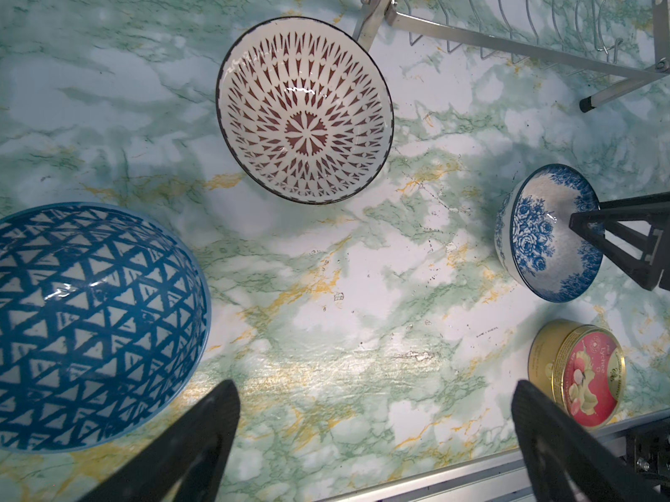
The picture puts point column 305, row 29 at a depth of 18.6 centimeters.
Measured from the camera, point column 453, row 354 is 27.6 centimeters away.
The range from the camera to point column 647, row 88 is 34.1 centimeters.
The camera sees point column 166, row 68 at a depth of 22.0 centimeters.
